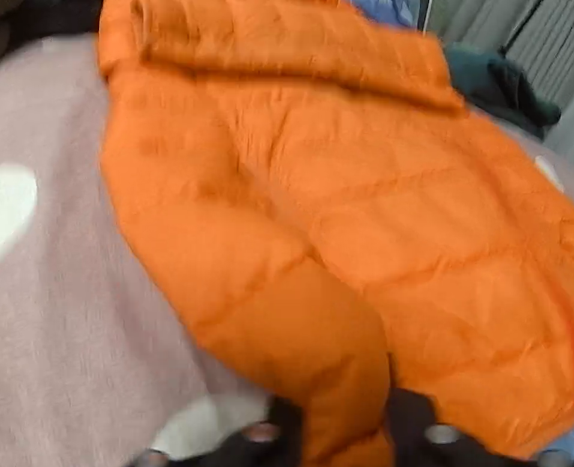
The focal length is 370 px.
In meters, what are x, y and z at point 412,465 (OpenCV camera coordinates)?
(0.026, 0.050, 0.065)

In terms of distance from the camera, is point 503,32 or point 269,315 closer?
point 269,315

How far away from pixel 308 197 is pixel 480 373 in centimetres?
11.4

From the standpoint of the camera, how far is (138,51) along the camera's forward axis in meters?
0.247

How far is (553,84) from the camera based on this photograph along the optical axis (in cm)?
106.2

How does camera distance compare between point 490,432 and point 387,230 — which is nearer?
point 490,432

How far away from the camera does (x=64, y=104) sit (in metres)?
0.231

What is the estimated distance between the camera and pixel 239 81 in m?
0.275

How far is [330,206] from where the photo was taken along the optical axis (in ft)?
0.581

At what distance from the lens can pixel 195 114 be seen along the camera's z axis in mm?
211

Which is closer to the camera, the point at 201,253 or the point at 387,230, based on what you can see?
the point at 201,253

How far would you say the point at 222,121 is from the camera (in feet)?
0.722

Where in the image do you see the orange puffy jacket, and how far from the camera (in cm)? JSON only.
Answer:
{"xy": [327, 177], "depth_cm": 19.4}

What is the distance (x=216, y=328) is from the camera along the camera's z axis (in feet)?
0.350

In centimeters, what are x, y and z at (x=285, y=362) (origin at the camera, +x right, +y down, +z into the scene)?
(-0.1, 3.4, 9.3)

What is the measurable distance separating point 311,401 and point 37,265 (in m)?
0.133

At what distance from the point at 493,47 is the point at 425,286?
165.8cm

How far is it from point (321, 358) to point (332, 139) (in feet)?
0.534
